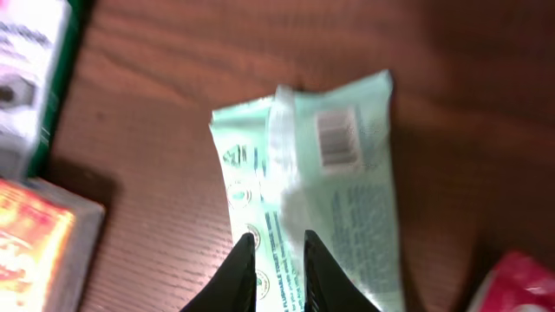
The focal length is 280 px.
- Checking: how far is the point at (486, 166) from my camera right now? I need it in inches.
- 4.8 inches or so.
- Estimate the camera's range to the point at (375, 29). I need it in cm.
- 13.6 centimeters.
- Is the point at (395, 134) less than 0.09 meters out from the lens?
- no
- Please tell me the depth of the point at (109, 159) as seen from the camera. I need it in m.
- The depth is 0.163 meters.
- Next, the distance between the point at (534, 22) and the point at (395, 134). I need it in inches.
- I get 2.9 inches.
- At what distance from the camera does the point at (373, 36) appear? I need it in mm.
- Somewhere near 136 millimeters.
